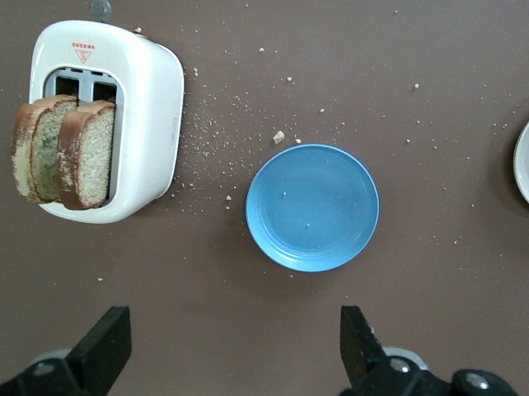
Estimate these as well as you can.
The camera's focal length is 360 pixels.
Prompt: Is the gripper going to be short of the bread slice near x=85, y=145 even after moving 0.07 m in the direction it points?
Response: Yes.

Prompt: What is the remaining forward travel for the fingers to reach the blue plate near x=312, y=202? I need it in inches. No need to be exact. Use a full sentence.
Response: The forward offset of the blue plate near x=312, y=202 from the gripper's fingertips along the gripper's pointing direction is 15 in.

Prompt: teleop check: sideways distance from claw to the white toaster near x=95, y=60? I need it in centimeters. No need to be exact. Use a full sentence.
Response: For the fingers to line up with the white toaster near x=95, y=60, the hand should shift 16 cm to the left.

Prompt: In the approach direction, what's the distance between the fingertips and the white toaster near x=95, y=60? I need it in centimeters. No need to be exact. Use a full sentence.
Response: The forward offset of the white toaster near x=95, y=60 from the gripper's fingertips along the gripper's pointing direction is 22 cm.

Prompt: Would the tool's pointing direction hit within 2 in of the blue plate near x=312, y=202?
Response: No.

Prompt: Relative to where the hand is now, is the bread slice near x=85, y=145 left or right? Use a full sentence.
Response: Relative to the gripper, the bread slice near x=85, y=145 is on the left.

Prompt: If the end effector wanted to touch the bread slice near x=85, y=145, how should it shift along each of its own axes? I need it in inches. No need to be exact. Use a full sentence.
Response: Shift 6 in to the left, 3 in up and 7 in forward.

